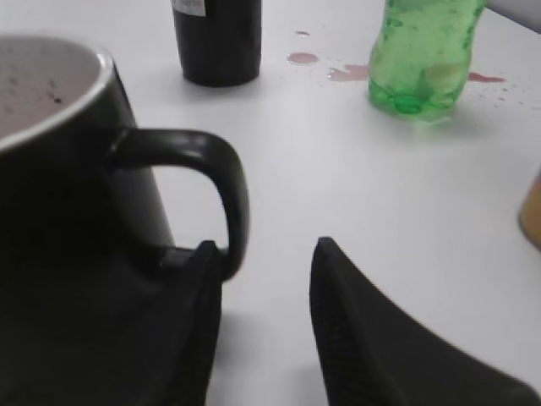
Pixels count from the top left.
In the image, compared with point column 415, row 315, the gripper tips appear higher.
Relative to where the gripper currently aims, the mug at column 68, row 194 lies 44 millimeters left and 34 millimeters up.
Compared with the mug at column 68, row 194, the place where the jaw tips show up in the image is lower.
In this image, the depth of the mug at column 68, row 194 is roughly 92 millimeters.
